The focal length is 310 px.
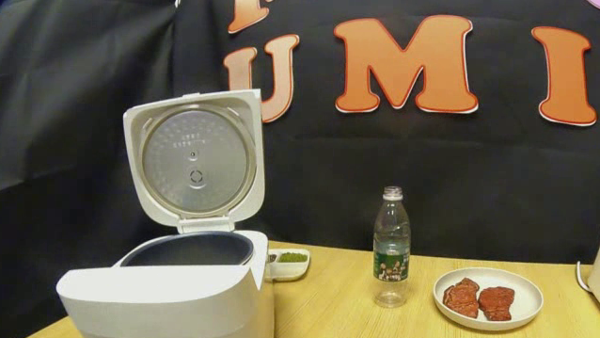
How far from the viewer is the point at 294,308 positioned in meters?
0.47

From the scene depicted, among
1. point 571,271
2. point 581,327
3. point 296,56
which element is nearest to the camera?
point 581,327

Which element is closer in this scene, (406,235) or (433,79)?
(406,235)

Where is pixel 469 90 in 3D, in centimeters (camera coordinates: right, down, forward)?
(38.4, -22.8, 61.6)

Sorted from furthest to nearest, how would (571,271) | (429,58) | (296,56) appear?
(296,56), (429,58), (571,271)

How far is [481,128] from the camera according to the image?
0.61 metres

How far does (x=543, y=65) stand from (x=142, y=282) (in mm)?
870

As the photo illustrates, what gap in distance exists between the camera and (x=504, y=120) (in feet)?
1.91

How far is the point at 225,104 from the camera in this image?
0.43 m

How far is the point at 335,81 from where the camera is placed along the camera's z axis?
0.78m

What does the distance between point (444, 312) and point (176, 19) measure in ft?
4.71

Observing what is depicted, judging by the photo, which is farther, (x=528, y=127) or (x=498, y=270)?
(x=528, y=127)

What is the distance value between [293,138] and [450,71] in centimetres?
46.4

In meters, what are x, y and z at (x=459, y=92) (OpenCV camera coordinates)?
(0.361, -0.221, 0.627)

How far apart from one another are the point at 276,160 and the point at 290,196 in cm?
12.5

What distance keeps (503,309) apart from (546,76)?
2.004ft

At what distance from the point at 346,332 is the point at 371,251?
41.3 cm

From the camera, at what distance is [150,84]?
1021mm

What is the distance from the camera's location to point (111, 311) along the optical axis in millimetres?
196

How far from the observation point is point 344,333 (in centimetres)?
37.3

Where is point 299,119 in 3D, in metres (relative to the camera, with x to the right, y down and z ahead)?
(-0.004, -0.158, 0.838)

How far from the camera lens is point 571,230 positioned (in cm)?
50.3

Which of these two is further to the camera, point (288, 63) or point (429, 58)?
point (288, 63)
